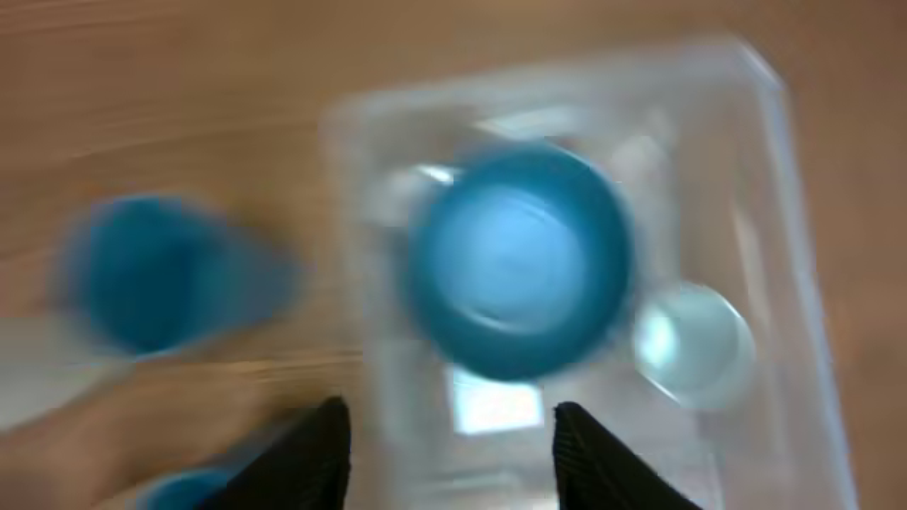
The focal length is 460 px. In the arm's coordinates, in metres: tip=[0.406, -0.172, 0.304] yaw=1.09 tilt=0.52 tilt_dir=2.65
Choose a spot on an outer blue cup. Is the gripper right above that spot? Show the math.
Outer blue cup: at (175, 281)
Spot straight below the gripper: (450, 321)
Error right in the image ≈ -0.210 m
Error up in the image ≈ 0.028 m
Image right, in the arm's axes = (cos(yaw), sin(yaw)) = (cos(1.09), sin(1.09)) = (0.462, 0.887)
Image up, in the arm's axes = (-sin(yaw), cos(yaw)) = (-0.887, 0.462)
Move = error right * image right + error up * image up = -0.210 * (0.462, 0.887) + 0.028 * (-0.887, 0.462) = (-0.122, -0.173) m
Goal = tip + move = (0.406, -0.172) + (-0.122, -0.173) = (0.284, -0.345) m
Length of the move = sqrt((-0.122)^2 + (-0.173)^2) = 0.212 m
Lined up (within 0.02 m)? 0.212 >= 0.02, so no
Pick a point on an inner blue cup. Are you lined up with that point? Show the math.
Inner blue cup: at (517, 274)
Spot straight below the gripper: (450, 321)
Error right in the image ≈ 0.055 m
Error up in the image ≈ 0.038 m
Image right, in the arm's axes = (cos(yaw), sin(yaw)) = (cos(1.09), sin(1.09)) = (0.462, 0.887)
Image up, in the arm's axes = (-sin(yaw), cos(yaw)) = (-0.887, 0.462)
Move = error right * image right + error up * image up = 0.055 * (0.462, 0.887) + 0.038 * (-0.887, 0.462) = (-0.008, 0.066) m
Goal = tip + move = (0.406, -0.172) + (-0.008, 0.066) = (0.398, -0.106) m
Length of the move = sqrt((-0.008)^2 + 0.066^2) = 0.066 m
Lined up (within 0.02 m)? 0.066 >= 0.02, so no
